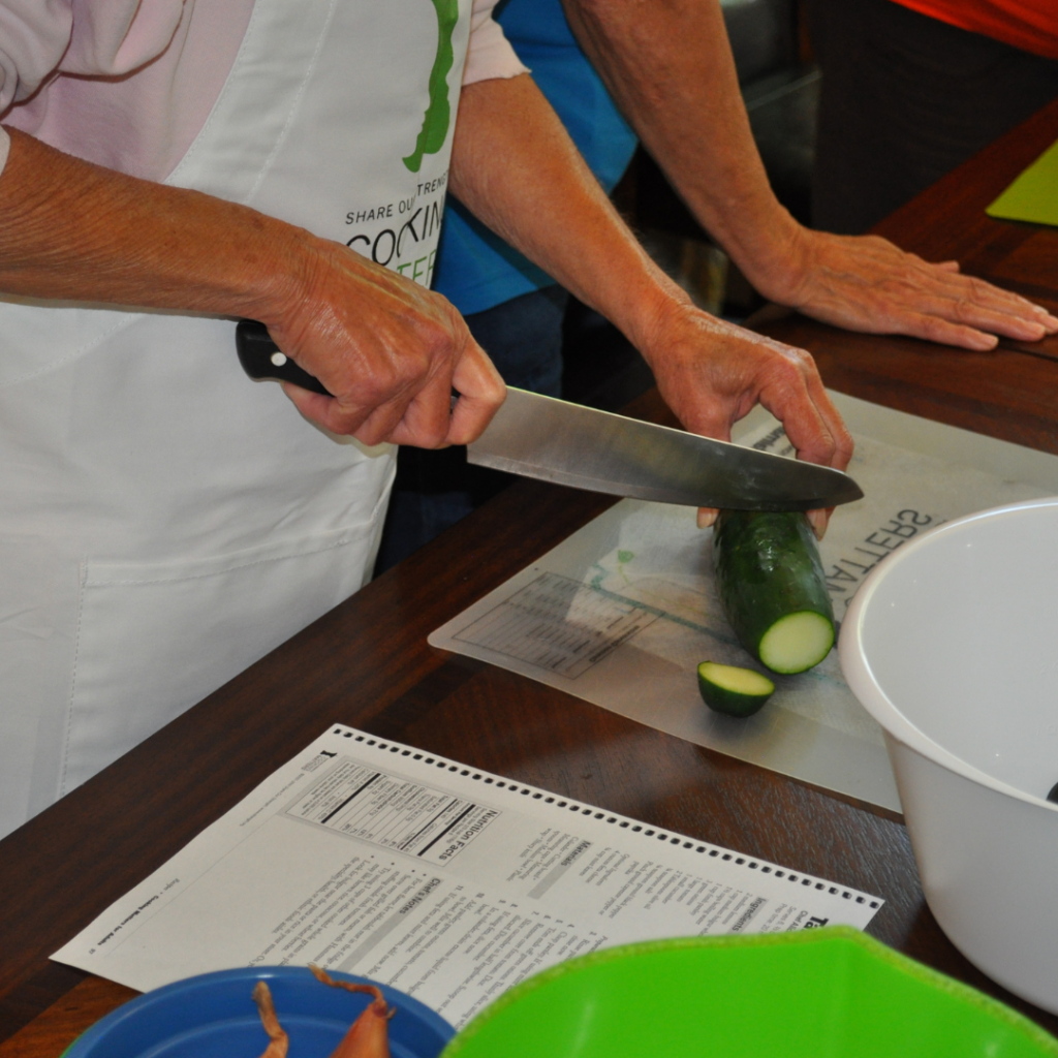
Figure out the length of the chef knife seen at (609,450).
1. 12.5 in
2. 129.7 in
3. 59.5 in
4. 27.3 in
1

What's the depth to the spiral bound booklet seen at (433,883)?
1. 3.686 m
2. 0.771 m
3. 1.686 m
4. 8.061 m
2

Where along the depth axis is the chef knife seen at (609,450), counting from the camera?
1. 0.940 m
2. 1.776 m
1

